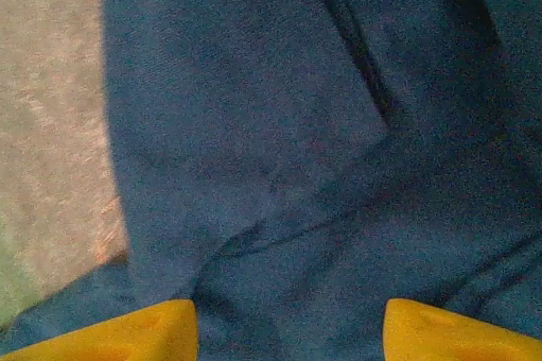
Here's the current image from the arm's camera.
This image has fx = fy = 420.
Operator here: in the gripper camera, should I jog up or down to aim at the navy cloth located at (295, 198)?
Shift up.
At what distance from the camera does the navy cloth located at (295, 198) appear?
The camera is 4.7 inches from the navy cloth located at (295, 198).
